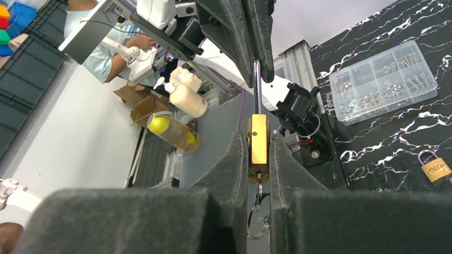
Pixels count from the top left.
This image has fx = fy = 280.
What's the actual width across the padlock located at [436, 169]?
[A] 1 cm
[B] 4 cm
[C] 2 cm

B

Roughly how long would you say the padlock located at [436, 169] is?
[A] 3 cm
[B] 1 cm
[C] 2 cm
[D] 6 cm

D

